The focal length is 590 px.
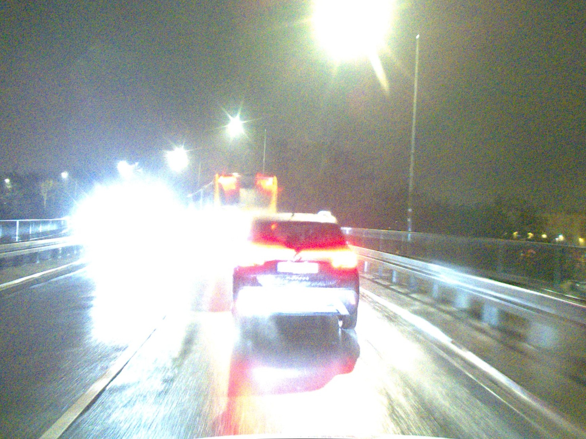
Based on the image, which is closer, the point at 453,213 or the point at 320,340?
the point at 320,340

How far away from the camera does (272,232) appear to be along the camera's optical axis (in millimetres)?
7008

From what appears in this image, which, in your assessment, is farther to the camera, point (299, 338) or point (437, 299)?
point (437, 299)

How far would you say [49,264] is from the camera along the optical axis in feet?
59.6

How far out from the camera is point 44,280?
14.1m

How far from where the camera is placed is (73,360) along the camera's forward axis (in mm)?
6371

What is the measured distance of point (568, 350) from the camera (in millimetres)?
6358

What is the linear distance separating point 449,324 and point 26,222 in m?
23.2

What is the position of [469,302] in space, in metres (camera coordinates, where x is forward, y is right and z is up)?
(9.06, 2.72, -1.21)

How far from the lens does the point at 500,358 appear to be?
622cm

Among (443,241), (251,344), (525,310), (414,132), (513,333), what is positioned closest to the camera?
(525,310)

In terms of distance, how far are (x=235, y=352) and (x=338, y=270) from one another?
1521 millimetres

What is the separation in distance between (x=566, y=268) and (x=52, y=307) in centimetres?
937

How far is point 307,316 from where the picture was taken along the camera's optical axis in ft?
22.9

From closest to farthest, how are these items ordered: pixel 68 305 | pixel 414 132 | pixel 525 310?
pixel 525 310
pixel 68 305
pixel 414 132

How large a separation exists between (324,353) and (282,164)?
2167 mm

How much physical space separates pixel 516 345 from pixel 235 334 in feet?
10.6

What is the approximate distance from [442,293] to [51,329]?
644 cm

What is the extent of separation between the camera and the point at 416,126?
21.4 meters

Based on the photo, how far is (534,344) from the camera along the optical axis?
22.1 ft

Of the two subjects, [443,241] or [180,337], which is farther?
[443,241]

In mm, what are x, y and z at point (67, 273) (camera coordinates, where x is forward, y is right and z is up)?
(15883, -6016, -1366)

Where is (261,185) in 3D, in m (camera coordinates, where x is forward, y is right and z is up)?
(22.72, -1.22, 1.25)
